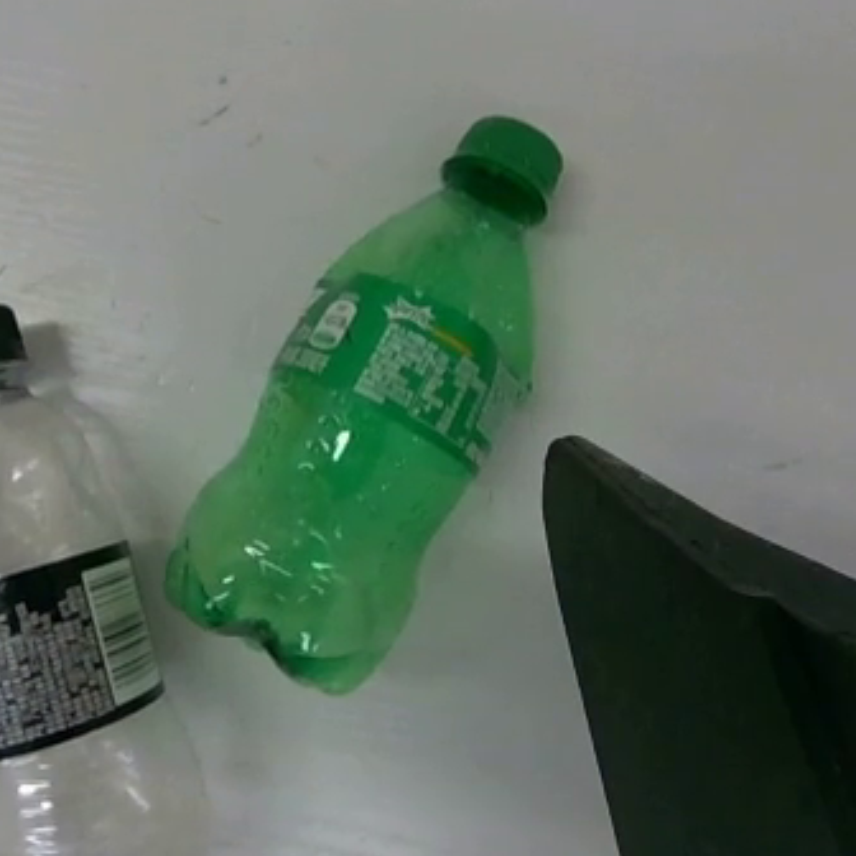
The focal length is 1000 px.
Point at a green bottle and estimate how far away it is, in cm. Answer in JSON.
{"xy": [383, 416], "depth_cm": 23.7}
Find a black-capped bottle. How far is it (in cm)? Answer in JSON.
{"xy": [44, 671], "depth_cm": 23.3}
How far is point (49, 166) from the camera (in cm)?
30.3
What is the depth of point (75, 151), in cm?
30.3
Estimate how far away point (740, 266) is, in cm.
29.8
